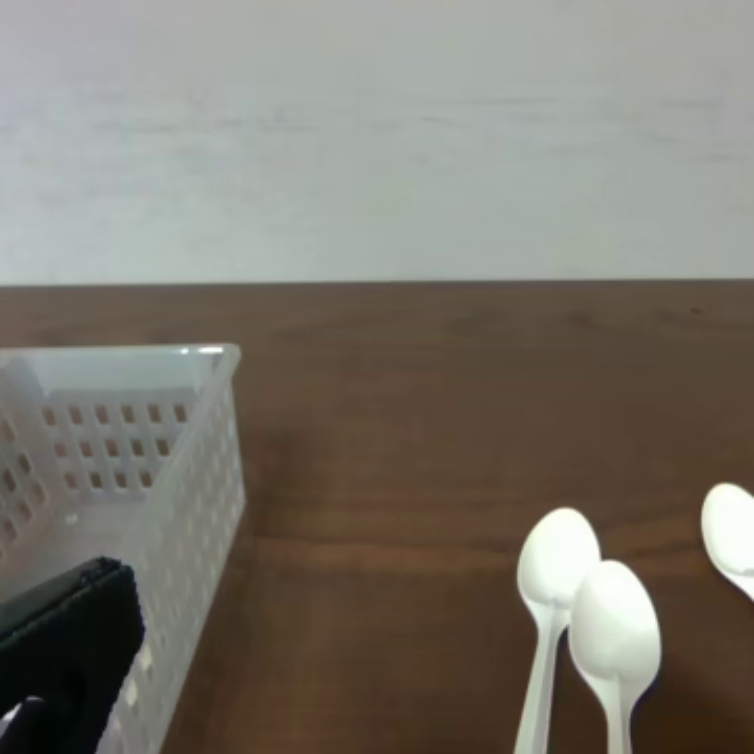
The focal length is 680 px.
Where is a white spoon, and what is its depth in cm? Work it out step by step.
Location: (616, 631)
Opposite edges: (572, 657), (658, 657)
Span in pixels = 658 - 572 = 86 px
Physical span ≈ 3.5 cm
Depth = focal length × physical span / span in pixels = 680 × 3.5 / 86 = 27.7 cm
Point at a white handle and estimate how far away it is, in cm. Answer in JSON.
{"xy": [543, 671], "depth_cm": 27.8}
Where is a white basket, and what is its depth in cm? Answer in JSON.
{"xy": [68, 468], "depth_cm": 35.2}
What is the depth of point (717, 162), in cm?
56.4
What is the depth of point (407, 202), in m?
0.58
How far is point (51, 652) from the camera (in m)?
0.08
